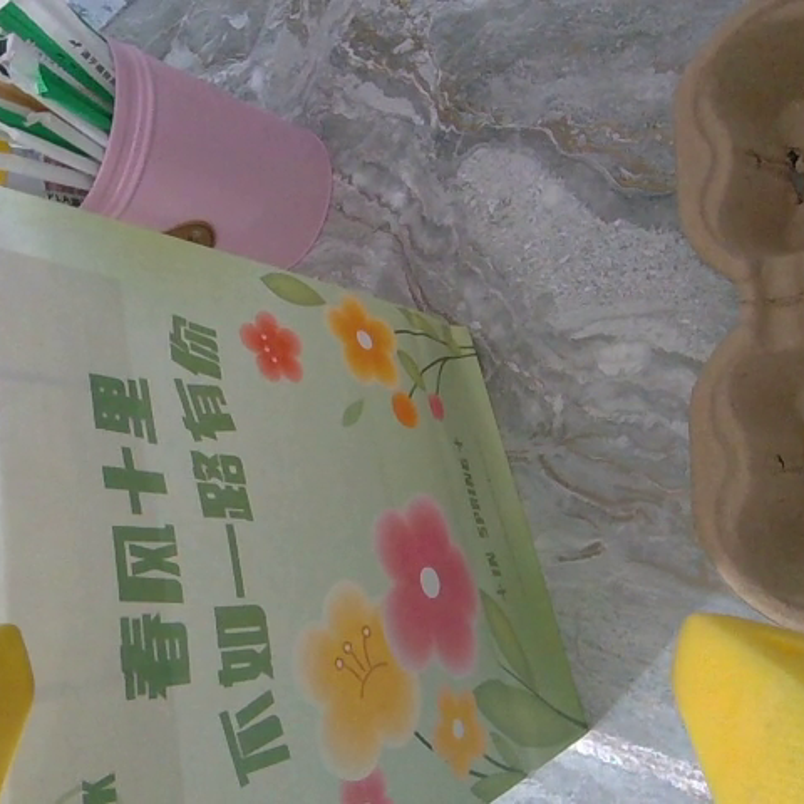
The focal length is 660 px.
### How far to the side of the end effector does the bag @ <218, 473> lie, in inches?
left by 1.5 in

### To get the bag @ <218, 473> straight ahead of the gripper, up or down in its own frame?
down

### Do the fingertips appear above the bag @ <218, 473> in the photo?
no

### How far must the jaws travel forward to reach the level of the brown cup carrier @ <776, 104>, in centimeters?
19.5 cm

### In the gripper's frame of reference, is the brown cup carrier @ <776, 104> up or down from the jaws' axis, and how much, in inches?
up by 2.7 in

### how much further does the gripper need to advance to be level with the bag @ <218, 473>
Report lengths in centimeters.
10.1 cm

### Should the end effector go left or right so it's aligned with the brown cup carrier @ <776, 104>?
right

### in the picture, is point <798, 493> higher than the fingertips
yes

